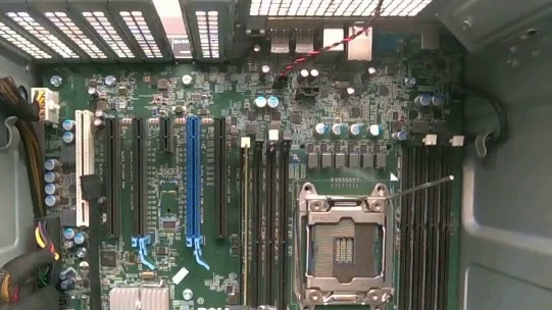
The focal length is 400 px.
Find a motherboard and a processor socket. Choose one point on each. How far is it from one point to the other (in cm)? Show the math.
Motherboard: at (251, 179), depth ≈ 30.8 cm
Processor socket: at (344, 233), depth ≈ 30.8 cm
Offset across the image ≈ 8.2 cm
Depth offset = 30.8 - 30.8 = 0.0 cm
Total distance = √(offset across the image² + depth offset²) = √(8.2² + 0.0²) = 8.2 cm
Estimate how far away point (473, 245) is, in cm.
29.7
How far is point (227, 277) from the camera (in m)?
0.313
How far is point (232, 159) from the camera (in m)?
0.308
